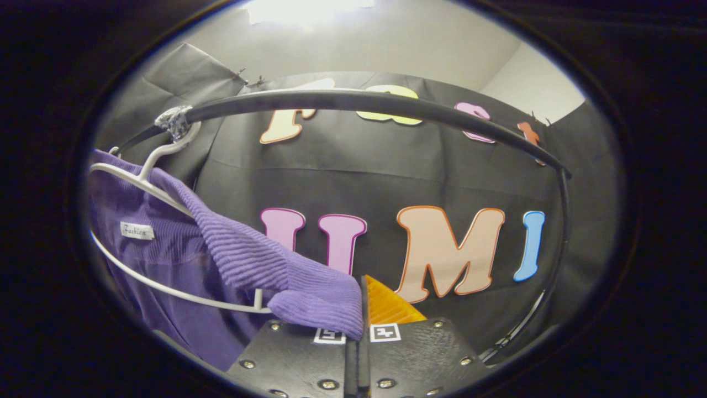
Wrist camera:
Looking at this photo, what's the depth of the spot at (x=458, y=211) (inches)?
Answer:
16.4 inches
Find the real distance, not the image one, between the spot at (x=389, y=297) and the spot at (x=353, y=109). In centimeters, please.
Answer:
14.4 centimeters
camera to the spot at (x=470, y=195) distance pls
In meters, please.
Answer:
0.428 meters
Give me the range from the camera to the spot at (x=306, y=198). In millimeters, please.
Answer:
462 millimeters
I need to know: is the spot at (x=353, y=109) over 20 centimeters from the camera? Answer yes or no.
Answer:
No
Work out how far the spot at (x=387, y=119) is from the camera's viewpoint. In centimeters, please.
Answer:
51.5 centimeters
